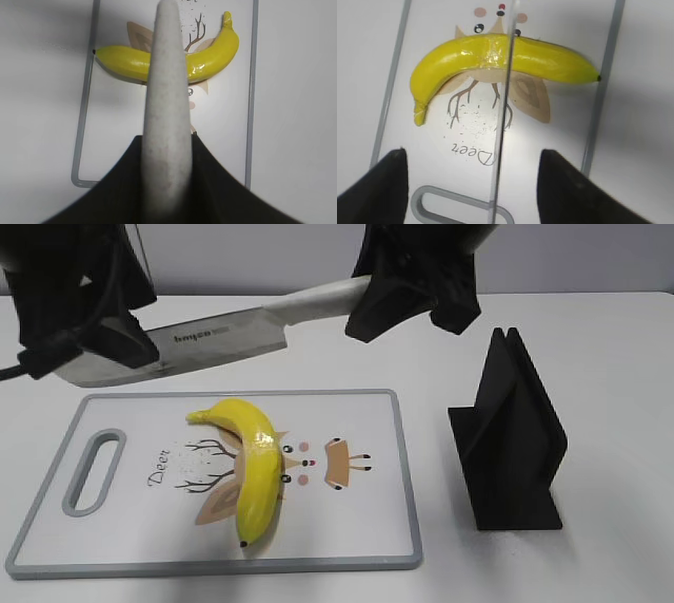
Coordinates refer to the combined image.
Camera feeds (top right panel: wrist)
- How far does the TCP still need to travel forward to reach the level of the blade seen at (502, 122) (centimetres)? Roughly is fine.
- About 20 cm along the axis.
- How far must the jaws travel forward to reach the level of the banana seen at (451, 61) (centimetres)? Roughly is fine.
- About 20 cm, forward only.
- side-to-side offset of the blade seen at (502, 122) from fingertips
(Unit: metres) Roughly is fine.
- 0.03 m to the right, approximately.
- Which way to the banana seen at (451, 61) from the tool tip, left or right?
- left
